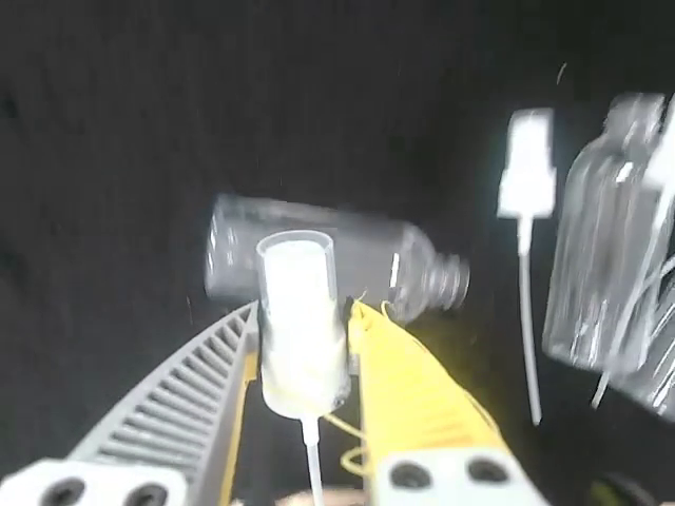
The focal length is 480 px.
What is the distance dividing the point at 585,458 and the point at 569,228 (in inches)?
4.79

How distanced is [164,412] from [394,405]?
0.145 ft

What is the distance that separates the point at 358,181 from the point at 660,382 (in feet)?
0.582

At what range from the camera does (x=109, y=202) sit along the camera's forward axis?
224mm

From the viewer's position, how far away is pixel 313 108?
0.710 feet

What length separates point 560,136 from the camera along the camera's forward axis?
0.720 ft

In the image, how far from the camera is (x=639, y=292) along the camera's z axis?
0.226m

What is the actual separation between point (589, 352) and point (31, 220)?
272mm

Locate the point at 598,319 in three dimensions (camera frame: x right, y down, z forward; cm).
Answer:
(13.1, 3.5, 23.1)

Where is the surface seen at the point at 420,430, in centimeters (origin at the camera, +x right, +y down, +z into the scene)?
(1.7, 3.3, 8.7)

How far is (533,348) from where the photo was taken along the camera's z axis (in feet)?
0.779

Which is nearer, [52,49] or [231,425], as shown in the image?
[231,425]

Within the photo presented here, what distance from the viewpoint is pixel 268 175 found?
222mm

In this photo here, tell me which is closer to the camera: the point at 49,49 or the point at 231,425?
the point at 231,425

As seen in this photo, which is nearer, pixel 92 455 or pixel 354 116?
pixel 92 455

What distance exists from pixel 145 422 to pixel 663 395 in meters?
0.253

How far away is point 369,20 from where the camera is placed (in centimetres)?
20.9

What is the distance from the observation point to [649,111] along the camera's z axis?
20.4 centimetres

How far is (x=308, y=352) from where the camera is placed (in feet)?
0.401

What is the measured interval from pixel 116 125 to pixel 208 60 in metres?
0.051

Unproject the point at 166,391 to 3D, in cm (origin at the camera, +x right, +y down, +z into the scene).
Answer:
(-3.1, 2.9, 9.5)
